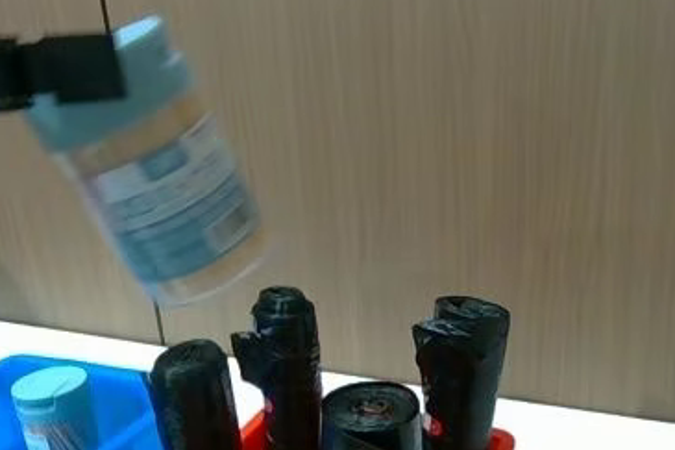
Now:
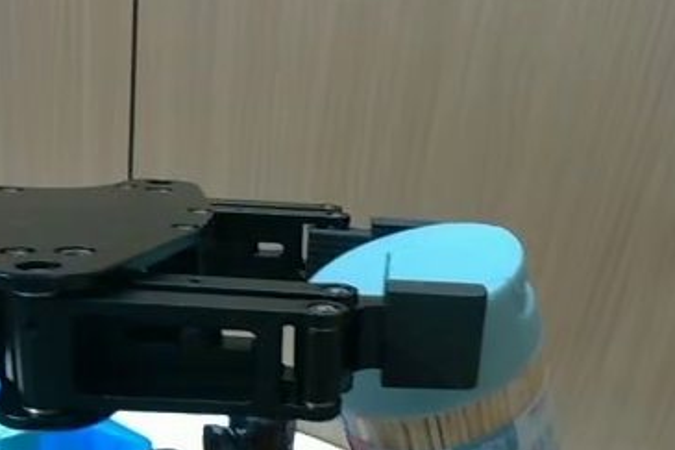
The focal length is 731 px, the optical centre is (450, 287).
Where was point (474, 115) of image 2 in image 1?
[429, 23]
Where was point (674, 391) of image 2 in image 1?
[673, 242]
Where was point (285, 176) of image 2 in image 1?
[271, 128]
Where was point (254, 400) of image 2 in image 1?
moved
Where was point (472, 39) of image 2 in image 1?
out of view
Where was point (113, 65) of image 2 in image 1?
hidden
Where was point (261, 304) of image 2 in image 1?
moved
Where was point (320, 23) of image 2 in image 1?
out of view
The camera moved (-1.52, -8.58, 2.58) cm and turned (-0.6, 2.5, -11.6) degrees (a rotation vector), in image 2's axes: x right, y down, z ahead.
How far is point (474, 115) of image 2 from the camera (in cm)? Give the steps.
Same point in image 1: (429, 23)
Lens distortion: small
With the camera's turn undone = (429, 23) rotated by (0.6, -2.5, 11.6) degrees = (452, 12)
Disparity in y = 12 - 115 = -103 px
Pixels from centre = 12 - 287 = -275 px
Depth = (focal length * move down - pixels from centre * move ahead) / disparity = (731 * (-8.58) - (-275) * 2.58) / (-103) = (-6271.98 - (-709.5)) / (-103) = -5562.48 / (-103) = 54.0 cm
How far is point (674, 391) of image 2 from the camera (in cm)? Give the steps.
Same point in image 1: (673, 242)
Lens distortion: small
With the camera's turn undone = (673, 242) rotated by (0.6, -2.5, 11.6) degrees = (644, 277)
Disparity in y = 277 - 391 = -114 px
Pixels from centre = 277 - 287 = -10 px
Depth = (focal length * move down - pixels from centre * move ahead) / disparity = (731 * (-8.58) - (-10) * 2.58) / (-114) = (-6271.98 - (-25.8)) / (-114) = -6246.18 / (-114) = 54.8 cm
